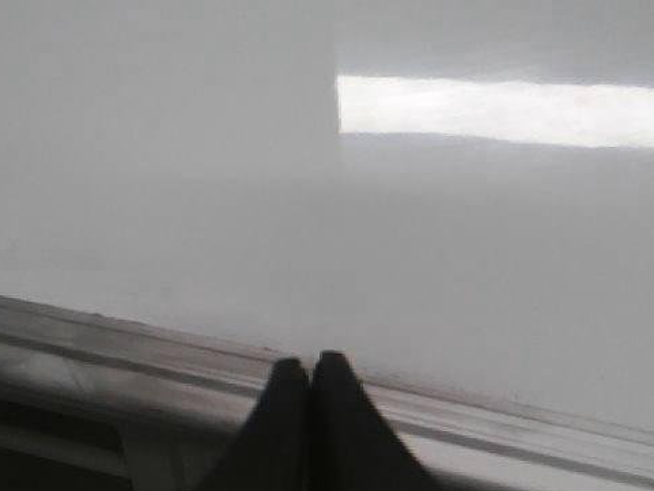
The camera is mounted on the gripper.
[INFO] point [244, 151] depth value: 196 mm
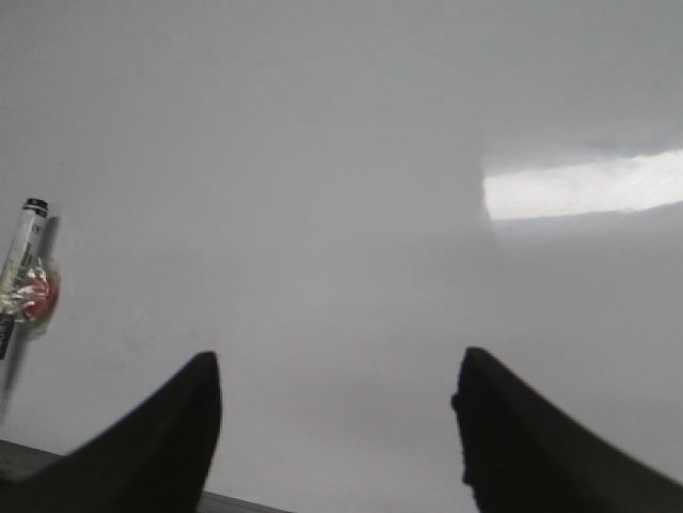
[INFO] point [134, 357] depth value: 323 mm
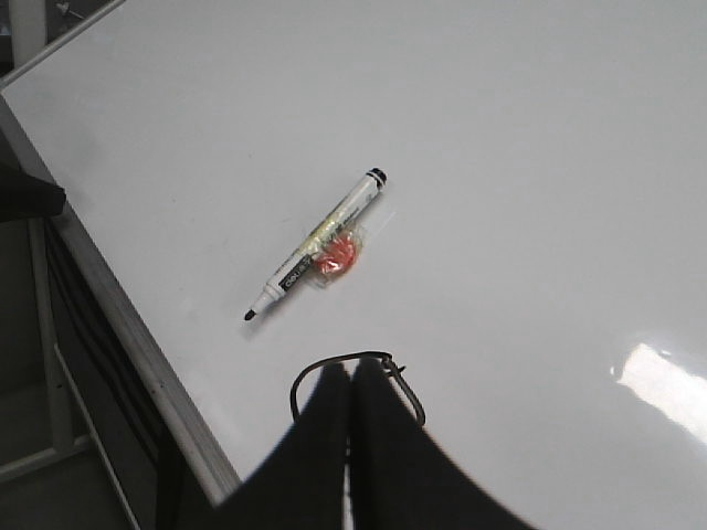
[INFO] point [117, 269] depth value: 426 mm
